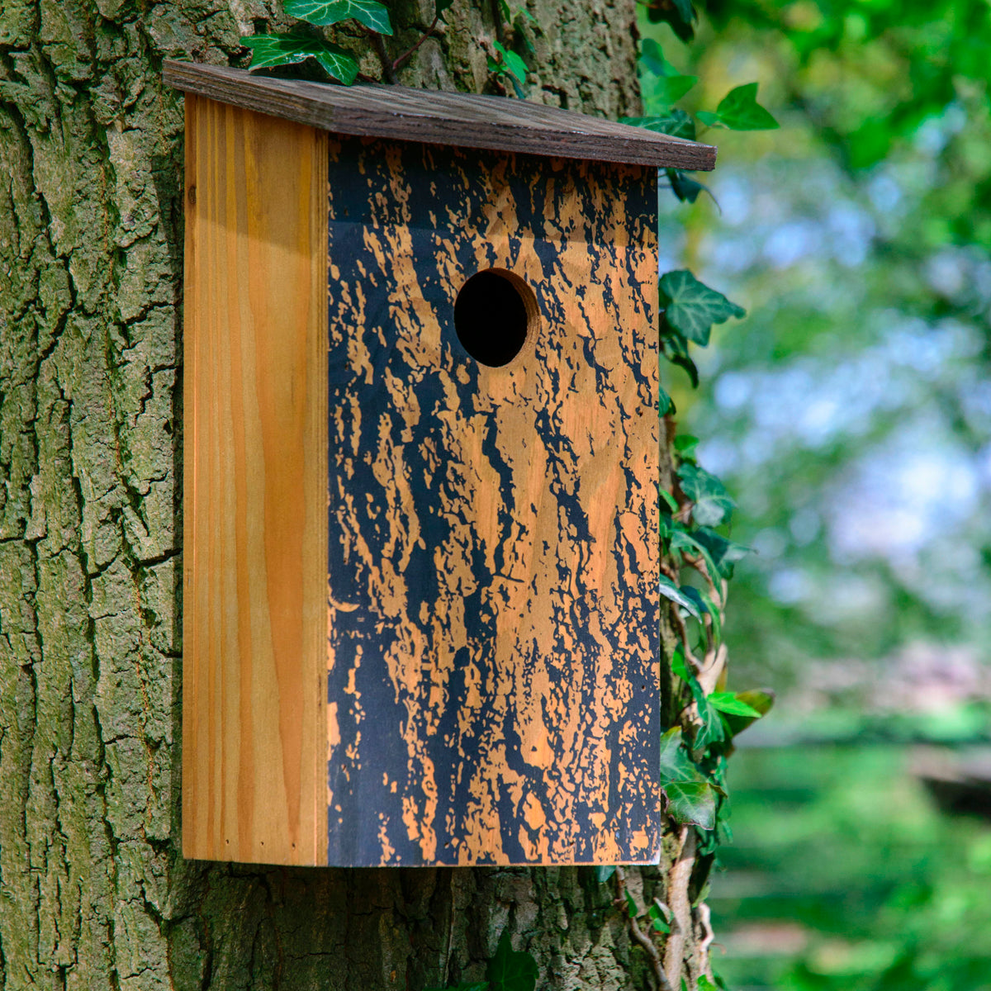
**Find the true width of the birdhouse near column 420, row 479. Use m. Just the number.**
0.149

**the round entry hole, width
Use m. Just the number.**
0.029

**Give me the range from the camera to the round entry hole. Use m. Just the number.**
0.586

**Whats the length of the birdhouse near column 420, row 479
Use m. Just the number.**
0.243

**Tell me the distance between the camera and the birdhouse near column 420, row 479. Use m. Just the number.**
0.513

